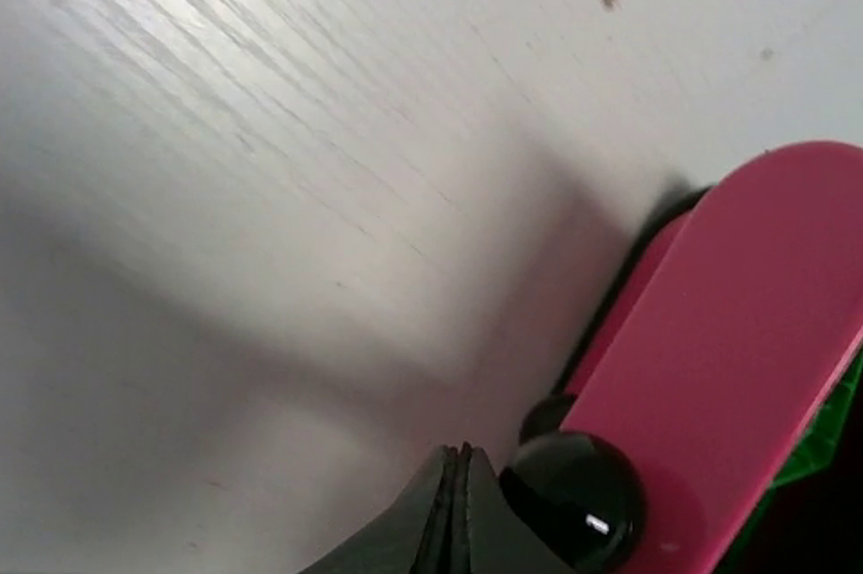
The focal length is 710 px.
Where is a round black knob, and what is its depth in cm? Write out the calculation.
Position in the image: (570, 484)
Opposite edges: (528, 443), (634, 548)
Apparent span = √((634 - 528)² + (548 - 443)²) = 149 px
True span ≈ 2.8 cm
Distance = focal length × true span / apparent span = 710 × 2.8 / 149 = 13.3 cm
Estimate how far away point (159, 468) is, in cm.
19.2
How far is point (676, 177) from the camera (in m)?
0.24
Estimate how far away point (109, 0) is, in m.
0.14
